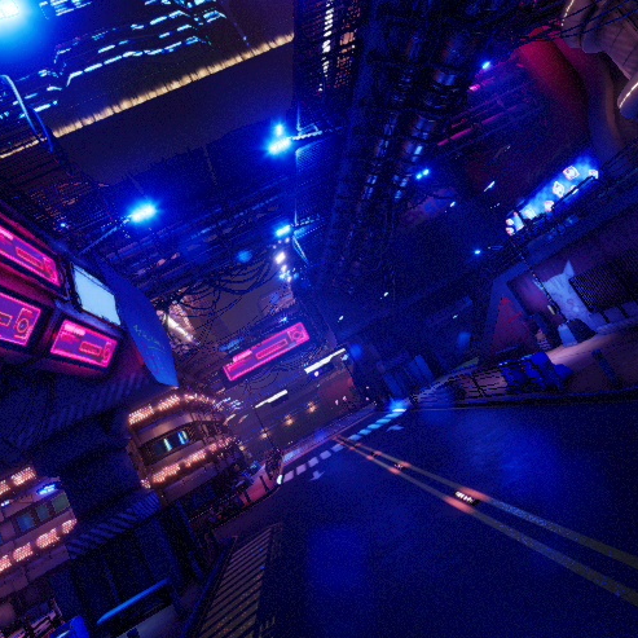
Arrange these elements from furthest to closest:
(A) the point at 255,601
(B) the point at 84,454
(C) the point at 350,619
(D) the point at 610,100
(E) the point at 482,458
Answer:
(D) the point at 610,100 > (B) the point at 84,454 > (E) the point at 482,458 > (A) the point at 255,601 > (C) the point at 350,619

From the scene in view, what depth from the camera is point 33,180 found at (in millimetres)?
11217

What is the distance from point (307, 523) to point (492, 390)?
10.6 metres

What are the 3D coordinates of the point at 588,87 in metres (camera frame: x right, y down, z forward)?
(18.73, -16.12, 29.41)

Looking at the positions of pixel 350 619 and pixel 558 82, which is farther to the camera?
pixel 558 82

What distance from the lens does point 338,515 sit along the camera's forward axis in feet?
46.7

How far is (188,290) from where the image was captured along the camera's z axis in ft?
88.2

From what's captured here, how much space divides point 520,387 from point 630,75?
15368 mm

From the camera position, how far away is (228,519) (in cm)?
2569

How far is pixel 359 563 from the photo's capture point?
970 cm

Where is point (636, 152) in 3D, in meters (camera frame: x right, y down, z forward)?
(20.67, -10.88, 27.60)

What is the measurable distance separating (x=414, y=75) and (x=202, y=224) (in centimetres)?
1741

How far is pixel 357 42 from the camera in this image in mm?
12758

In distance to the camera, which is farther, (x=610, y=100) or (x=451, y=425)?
(x=610, y=100)

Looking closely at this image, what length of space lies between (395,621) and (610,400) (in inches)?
328

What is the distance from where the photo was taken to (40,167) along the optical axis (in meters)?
11.0

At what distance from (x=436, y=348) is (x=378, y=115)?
25.4m

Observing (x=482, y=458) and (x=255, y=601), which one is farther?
(x=482, y=458)

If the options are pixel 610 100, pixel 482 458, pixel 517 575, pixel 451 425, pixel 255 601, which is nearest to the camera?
pixel 517 575

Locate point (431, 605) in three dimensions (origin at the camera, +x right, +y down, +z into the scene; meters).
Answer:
(1.83, 4.66, 6.76)

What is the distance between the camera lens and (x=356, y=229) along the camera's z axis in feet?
81.3

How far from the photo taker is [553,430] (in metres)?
11.3

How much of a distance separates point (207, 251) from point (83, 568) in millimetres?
18821
